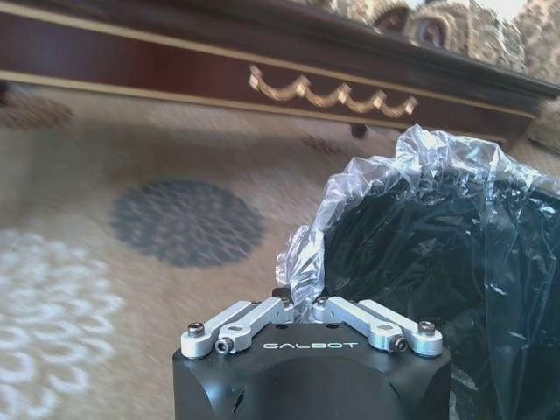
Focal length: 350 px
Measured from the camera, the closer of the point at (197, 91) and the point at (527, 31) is the point at (197, 91).
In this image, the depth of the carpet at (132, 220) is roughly 79.4cm.
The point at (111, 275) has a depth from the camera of 64.6cm.
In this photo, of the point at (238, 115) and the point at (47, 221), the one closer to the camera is the point at (47, 221).
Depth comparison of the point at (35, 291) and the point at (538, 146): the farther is the point at (538, 146).
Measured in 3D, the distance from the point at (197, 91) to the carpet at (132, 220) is 34.6cm.
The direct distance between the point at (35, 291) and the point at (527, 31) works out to 266.6cm.
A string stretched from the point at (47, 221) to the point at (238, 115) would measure 104.1cm.
